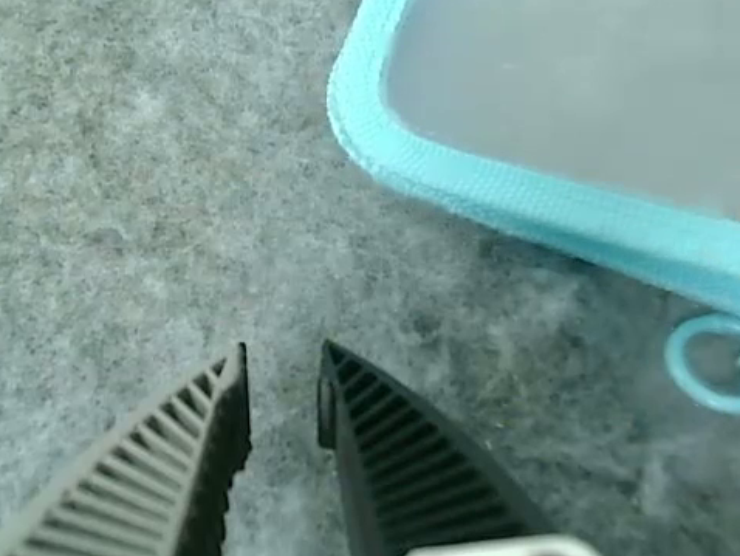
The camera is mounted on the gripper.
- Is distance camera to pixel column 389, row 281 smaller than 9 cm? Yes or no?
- no
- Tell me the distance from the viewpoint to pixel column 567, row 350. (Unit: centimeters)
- Maybe 14.7 cm.
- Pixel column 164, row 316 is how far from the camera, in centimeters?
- Roughly 14.9 cm.
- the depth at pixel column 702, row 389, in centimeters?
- 14.3 cm or so.
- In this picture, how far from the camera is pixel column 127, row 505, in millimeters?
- 87 mm.
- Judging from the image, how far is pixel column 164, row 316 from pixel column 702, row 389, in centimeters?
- That's roughly 11.0 cm.
